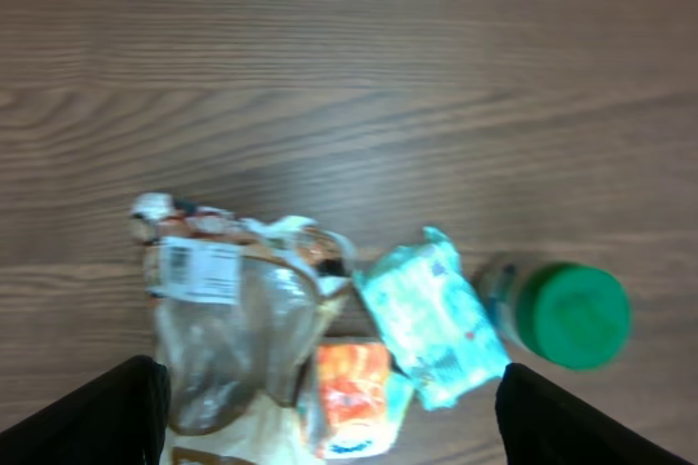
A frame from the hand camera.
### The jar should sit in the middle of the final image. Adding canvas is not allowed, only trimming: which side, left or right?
left

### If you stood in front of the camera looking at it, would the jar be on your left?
yes

